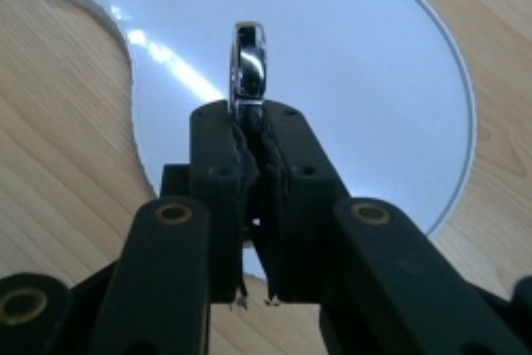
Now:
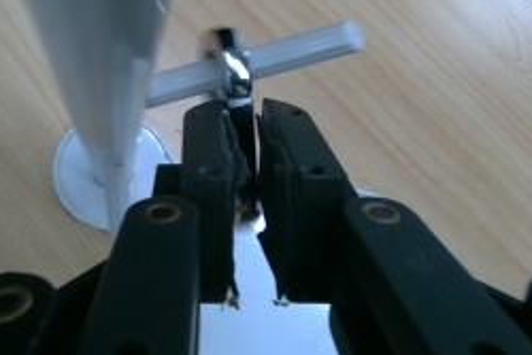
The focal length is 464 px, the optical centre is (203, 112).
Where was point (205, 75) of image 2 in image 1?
moved
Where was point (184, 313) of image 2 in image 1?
on the gripper
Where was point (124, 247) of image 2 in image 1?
on the gripper
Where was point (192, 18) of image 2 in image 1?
out of view
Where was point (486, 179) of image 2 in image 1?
out of view
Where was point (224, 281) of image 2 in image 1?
on the gripper
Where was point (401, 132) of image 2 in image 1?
out of view
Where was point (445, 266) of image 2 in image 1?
on the gripper
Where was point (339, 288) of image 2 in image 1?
on the gripper
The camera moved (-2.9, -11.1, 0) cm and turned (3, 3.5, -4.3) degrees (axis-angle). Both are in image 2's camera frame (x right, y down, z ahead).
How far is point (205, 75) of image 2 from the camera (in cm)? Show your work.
Match in image 1: it moved, so can't triangulate
Depth ≈ 9.3 cm
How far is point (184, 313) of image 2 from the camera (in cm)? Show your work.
Match in image 1: it moves with the camera, so can't triangulate
Depth ≈ 5.2 cm
